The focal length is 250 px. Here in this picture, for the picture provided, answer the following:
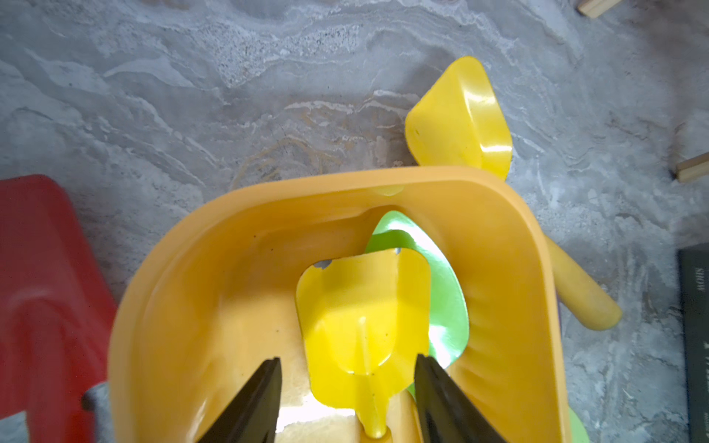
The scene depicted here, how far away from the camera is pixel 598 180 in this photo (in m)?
0.214

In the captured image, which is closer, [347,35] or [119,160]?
[119,160]

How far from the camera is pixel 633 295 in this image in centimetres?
22.8

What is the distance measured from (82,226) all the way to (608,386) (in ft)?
1.281

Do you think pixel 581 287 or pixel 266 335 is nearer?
pixel 266 335

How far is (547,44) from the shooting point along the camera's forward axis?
197 mm

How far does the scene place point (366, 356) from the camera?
0.136 metres

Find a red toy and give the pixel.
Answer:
(46, 287)

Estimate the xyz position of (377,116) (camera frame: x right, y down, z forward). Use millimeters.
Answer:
(19, -65, 157)

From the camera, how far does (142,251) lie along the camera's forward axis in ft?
0.399

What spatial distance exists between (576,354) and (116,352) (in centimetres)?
29.7

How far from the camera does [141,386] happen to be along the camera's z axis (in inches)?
2.86

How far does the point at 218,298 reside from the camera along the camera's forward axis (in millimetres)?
125

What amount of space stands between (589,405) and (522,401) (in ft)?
0.520

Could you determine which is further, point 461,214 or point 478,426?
point 461,214

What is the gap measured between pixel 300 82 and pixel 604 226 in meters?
0.273

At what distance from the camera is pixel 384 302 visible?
0.133 m

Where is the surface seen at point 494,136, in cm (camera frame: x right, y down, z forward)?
(9.0, -5.1, 15.2)
